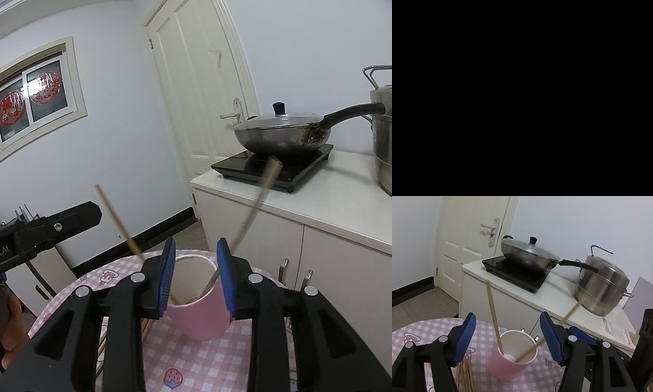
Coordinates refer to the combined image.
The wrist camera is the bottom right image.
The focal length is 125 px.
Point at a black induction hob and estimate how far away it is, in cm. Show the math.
Position in the image: (517, 273)
Edges: (481, 260), (542, 283)
Span in the image = sqrt((542 - 481)^2 + (283 - 260)^2) = 65 px
Real span ≈ 28.3 cm
Depth = focal length * real span / span in the image = 125 * 28.3 / 65 = 54.4 cm
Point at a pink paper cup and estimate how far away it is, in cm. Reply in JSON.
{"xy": [507, 368], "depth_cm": 18.7}
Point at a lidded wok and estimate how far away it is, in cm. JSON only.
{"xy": [527, 254], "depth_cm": 50.6}
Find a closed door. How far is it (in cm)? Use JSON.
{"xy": [474, 228], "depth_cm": 102.8}
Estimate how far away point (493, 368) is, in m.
0.22
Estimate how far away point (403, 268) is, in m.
1.07
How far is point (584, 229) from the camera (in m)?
0.66
